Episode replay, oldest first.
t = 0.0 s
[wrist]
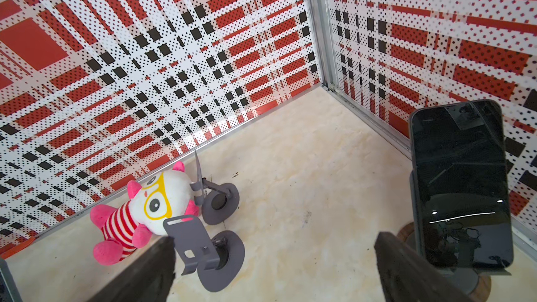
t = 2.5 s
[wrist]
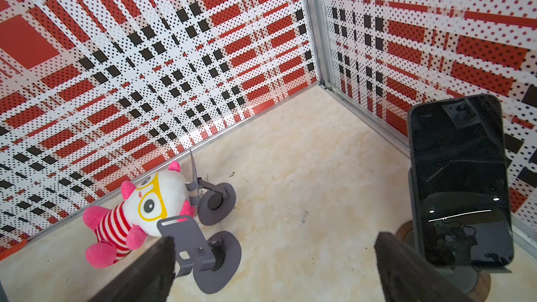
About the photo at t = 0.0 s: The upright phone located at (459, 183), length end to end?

0.144 m.

